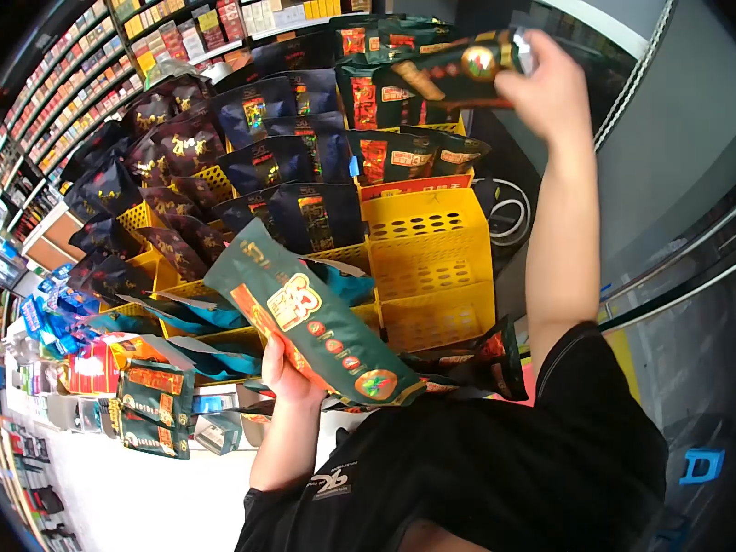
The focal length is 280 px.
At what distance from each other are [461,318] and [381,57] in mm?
620

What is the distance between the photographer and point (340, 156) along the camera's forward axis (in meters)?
0.510

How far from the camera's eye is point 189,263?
48.8 centimetres

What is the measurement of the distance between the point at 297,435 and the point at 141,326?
507 mm

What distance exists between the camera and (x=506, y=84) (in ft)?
0.603

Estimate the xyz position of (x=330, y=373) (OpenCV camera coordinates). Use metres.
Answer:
(-0.037, 0.094, 0.262)

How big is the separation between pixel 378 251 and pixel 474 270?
0.249 m

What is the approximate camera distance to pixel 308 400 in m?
0.315

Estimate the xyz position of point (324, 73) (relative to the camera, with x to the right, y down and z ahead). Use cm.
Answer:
(-8.1, -35.9, 40.2)

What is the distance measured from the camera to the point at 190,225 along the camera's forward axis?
18.08 inches

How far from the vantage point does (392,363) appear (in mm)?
249

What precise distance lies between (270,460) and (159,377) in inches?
15.94

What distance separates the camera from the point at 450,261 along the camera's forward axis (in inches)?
26.12

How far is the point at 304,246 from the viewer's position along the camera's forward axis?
53.3 centimetres

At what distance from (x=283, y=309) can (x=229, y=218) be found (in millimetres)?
304

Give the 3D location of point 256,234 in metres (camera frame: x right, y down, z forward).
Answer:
(-0.075, -0.028, 0.178)

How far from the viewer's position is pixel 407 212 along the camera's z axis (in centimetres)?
62.3
